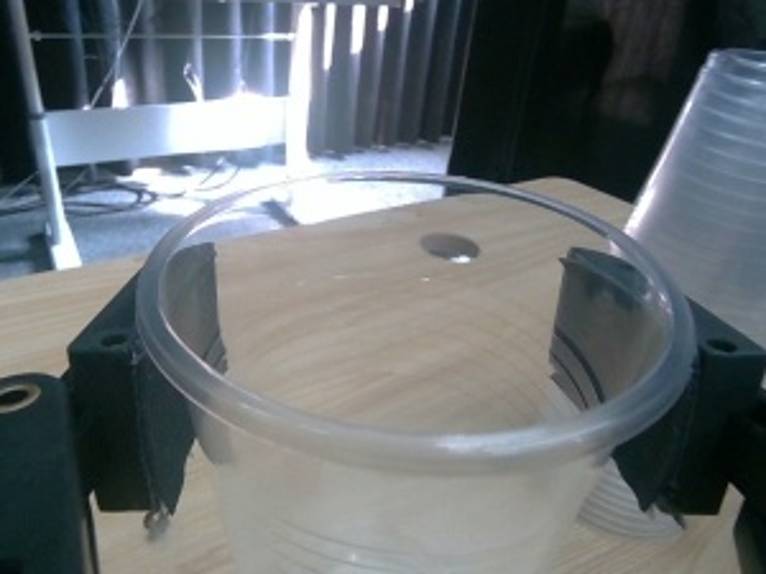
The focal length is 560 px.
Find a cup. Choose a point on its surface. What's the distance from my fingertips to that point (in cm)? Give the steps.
Where the fingertips would meet: pixel (384, 305), depth ≈ 11.4 cm
Cup: pixel (417, 445), depth ≈ 5.5 cm
Ahead = object depth - fingertip depth = 5.5 - 11.4 = -5.9 cm
Right of the fingertips ≈ -0.2 cm
Down from the fingertips ≈ 1.0 cm
Straight-line distance = √(ahead² + right² + down²) = √((-5.9)² + (-0.2)² + 1.0²) = 6.0 cm
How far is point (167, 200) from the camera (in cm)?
196.1
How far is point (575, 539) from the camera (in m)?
0.228
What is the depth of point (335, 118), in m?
2.351
